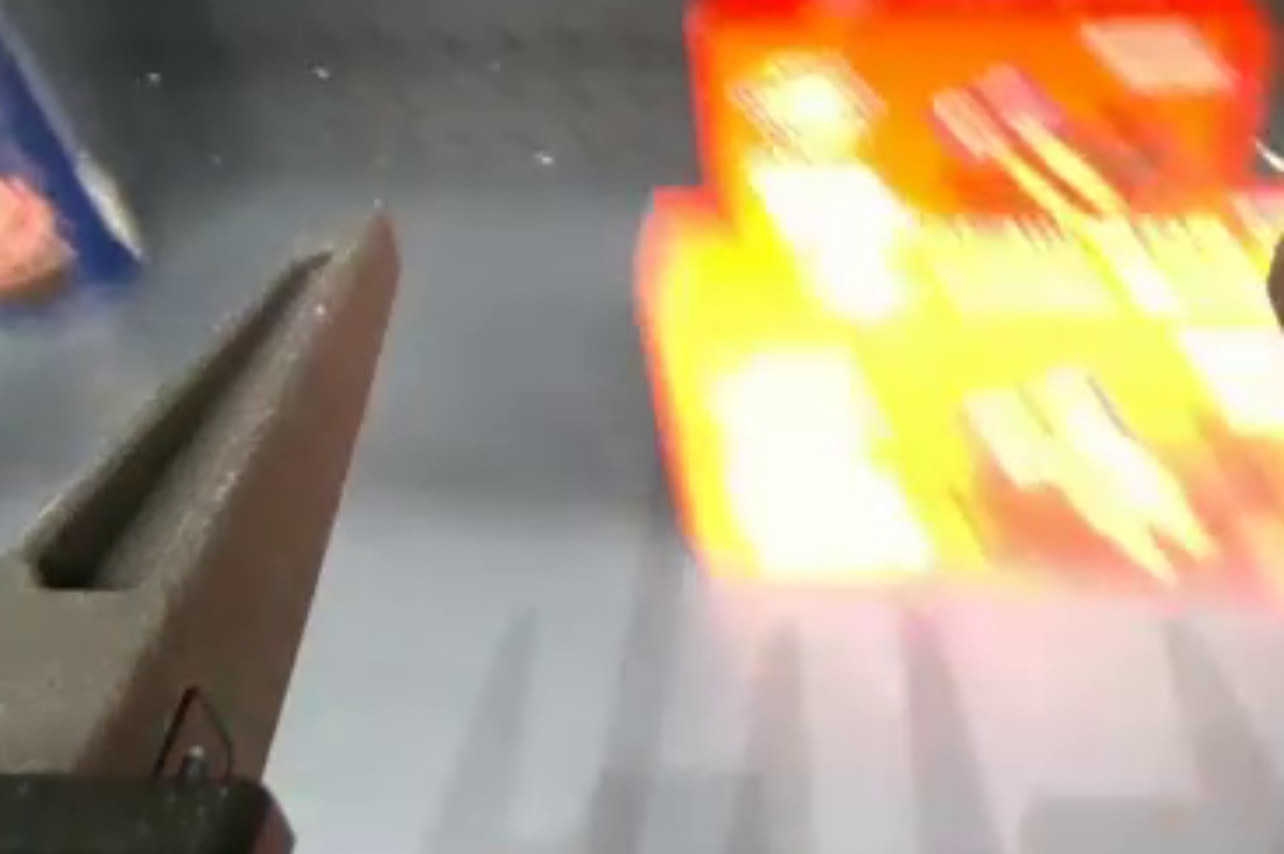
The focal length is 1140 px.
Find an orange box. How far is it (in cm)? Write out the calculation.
Position in the image: (879, 61)
Opposite edges: (696, 97), (1270, 70)
Apparent size = √((1270 − 696)² + (97 − 70)²) = 575 px
Real size ≈ 16.5 cm
Distance from the camera = focal length × real size ÷ apparent size = 1140 × 16.5 ÷ 575 = 32.7 cm
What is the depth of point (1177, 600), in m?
0.30
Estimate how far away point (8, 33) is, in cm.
35.7
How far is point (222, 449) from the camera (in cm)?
8.5
